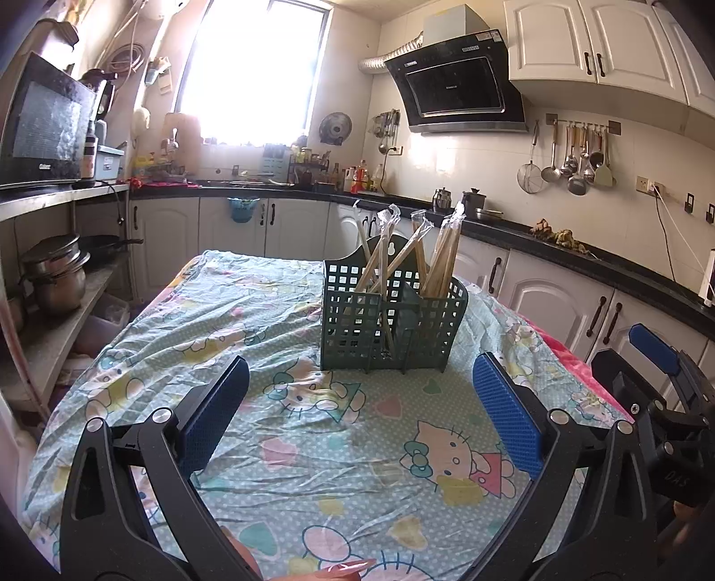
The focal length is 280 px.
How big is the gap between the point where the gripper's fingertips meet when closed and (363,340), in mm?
198

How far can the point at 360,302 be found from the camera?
30.8cm

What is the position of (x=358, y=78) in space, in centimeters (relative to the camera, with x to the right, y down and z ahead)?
(1.4, -190.0, 201.9)

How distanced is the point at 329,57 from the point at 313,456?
8.919 feet

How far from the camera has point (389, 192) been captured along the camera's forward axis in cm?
207.4

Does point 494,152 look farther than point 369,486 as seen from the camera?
Yes

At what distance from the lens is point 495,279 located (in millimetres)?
872

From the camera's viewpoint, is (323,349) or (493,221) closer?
(323,349)

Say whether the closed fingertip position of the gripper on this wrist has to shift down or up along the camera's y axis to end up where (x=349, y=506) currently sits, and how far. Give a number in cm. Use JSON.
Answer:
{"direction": "down", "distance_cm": 13.5}

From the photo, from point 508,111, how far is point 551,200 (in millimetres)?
525

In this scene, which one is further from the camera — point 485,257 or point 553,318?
point 485,257

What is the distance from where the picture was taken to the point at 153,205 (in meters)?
1.129

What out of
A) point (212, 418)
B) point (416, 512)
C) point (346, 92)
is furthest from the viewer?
point (346, 92)

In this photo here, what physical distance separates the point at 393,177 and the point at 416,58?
38.22 inches

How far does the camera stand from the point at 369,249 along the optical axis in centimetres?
35.9

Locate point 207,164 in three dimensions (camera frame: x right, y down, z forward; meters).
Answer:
(-1.103, -0.887, 1.679)

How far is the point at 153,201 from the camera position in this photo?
1.126 m

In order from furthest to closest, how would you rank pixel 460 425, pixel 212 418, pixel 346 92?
1. pixel 346 92
2. pixel 460 425
3. pixel 212 418

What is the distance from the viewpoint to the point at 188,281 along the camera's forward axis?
0.515 m

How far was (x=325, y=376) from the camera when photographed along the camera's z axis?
317 millimetres

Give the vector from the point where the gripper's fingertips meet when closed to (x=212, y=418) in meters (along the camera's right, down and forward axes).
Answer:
(-0.046, 0.008, -0.058)

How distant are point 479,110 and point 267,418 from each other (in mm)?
1686

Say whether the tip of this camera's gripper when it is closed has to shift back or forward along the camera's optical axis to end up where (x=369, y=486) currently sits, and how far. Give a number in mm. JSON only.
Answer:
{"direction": "forward", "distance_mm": 50}

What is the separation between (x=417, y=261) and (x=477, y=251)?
0.680 meters

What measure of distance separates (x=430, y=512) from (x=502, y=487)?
3.03 inches

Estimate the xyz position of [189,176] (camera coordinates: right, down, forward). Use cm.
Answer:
(-119.6, -77.6, 159.6)

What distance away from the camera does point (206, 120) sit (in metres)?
1.571
